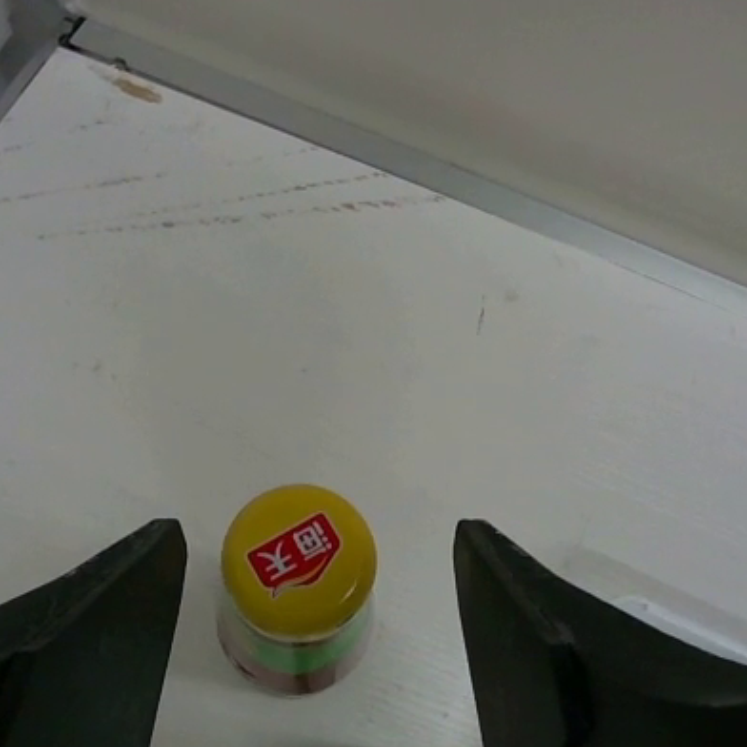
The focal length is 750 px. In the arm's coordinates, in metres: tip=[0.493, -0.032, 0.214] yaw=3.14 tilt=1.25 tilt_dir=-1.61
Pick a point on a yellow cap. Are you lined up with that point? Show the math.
Yellow cap: pixel (298, 547)
Spot straight below the gripper: (313, 549)
Error right in the image ≈ -0.003 m
Error up in the image ≈ 0.001 m
Image right, in the arm's axes = (cos(yaw), sin(yaw)) = (cos(3.14), sin(3.14)) = (-1.000, 0.002)
Image up, in the arm's axes = (-sin(yaw), cos(yaw)) = (-0.002, -1.000)
Move = error right · image right + error up · image up = -0.003 · (-1.000, 0.002) + 0.001 · (-0.002, -1.000) = (0.003, -0.001) m
Goal = tip + move = (0.493, -0.032) + (0.003, -0.001) = (0.496, -0.033) m
Distance to move = √(0.003² + (-0.001)²) = 0.003 m
Lined up (within 0.02 m)? 0.003 < 0.02, so yes
